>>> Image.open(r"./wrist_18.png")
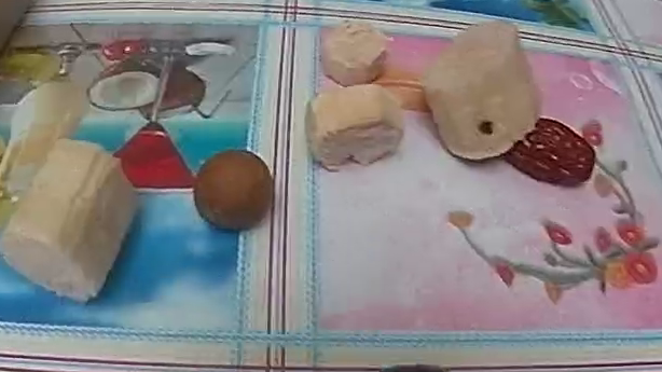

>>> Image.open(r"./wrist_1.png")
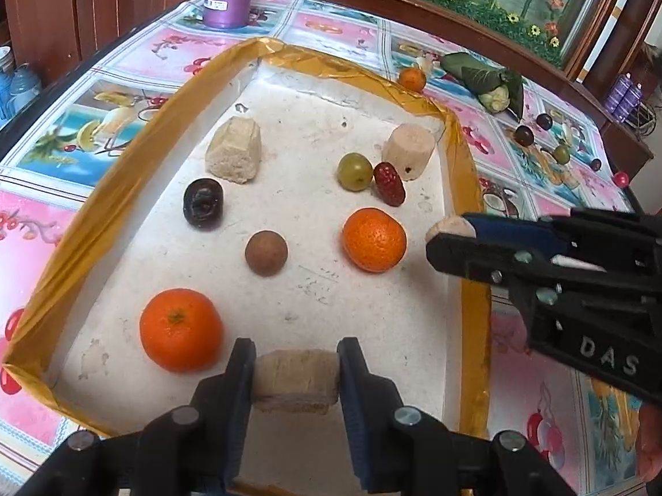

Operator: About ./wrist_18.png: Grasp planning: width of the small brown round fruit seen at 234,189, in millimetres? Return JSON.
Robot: {"estimate_mm": 22}
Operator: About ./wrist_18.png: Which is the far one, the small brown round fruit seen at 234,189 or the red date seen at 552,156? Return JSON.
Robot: {"estimate": "red date"}
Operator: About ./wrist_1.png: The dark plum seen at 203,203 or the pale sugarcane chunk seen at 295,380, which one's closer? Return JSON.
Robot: {"estimate": "pale sugarcane chunk"}
